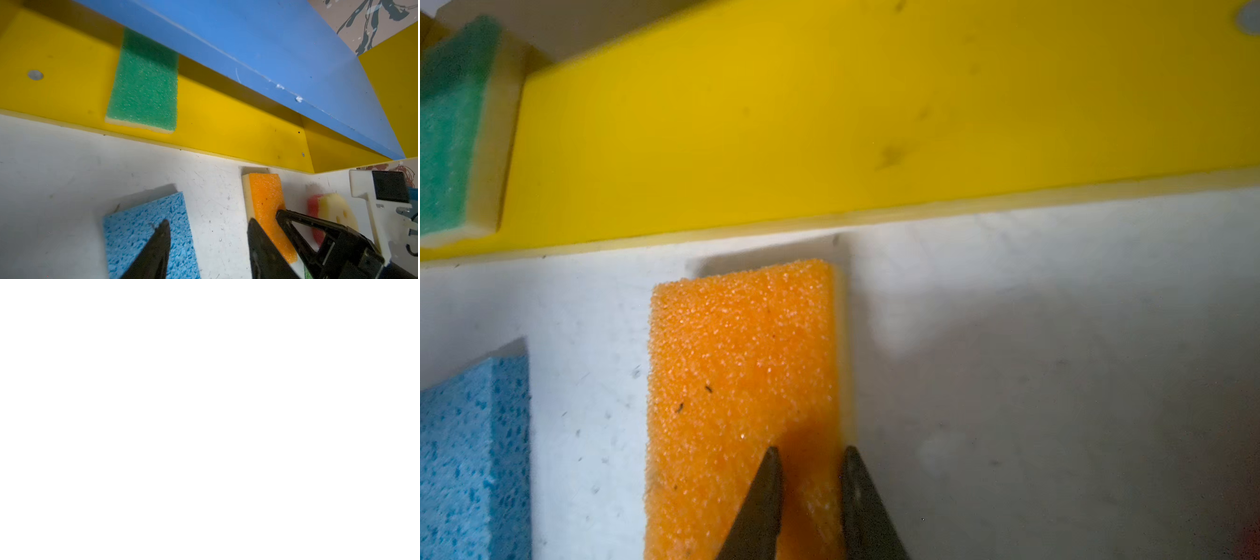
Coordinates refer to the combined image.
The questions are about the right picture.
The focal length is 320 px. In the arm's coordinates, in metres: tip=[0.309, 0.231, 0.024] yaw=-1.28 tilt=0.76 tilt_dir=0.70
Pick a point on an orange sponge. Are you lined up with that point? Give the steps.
Orange sponge: at (743, 375)
Going straight down, the gripper lands at: (809, 462)
Offset right in the image ≈ -0.019 m
Offset up in the image ≈ 0.023 m
Image right, in the arm's axes = (cos(yaw), sin(yaw)) = (cos(-1.28), sin(-1.28)) = (0.287, -0.958)
Image up, in the arm's axes = (-sin(yaw), cos(yaw)) = (0.958, 0.287)
Move = offset right × image right + offset up × image up = -0.019 × (0.287, -0.958) + 0.023 × (0.958, 0.287) = (0.017, 0.025) m
Target = tip + move = (0.309, 0.231) + (0.017, 0.025) = (0.326, 0.256) m
Distance to move = √(0.017² + 0.025²) = 0.030 m
Lined up (within 0.02 m)? 0.030 ≥ 0.02, so no
